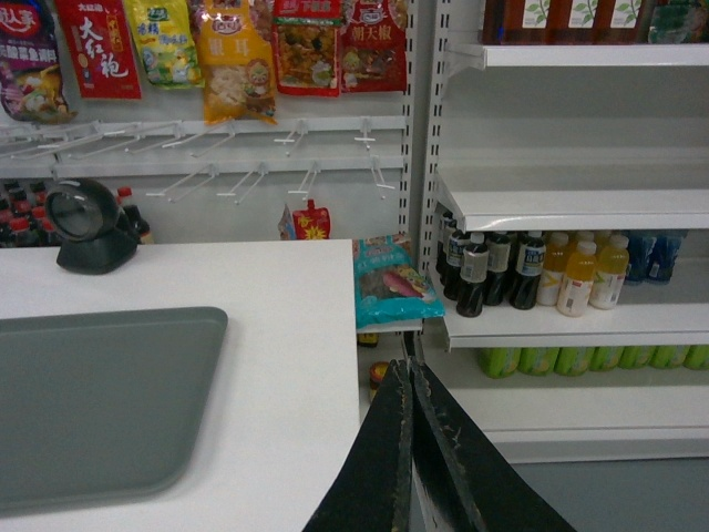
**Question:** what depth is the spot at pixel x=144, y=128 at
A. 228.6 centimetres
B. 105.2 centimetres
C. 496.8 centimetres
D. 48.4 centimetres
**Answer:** B

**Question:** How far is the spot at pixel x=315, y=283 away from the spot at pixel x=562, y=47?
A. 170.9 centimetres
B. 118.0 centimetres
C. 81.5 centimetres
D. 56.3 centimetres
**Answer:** D

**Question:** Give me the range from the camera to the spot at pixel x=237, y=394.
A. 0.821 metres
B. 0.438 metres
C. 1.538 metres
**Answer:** B

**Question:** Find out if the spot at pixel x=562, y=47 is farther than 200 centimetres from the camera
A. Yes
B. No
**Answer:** B

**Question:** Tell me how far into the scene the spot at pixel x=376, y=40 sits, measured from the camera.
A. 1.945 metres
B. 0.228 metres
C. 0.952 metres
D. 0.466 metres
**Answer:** C

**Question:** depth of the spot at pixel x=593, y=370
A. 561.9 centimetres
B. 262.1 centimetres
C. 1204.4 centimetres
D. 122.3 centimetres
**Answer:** D

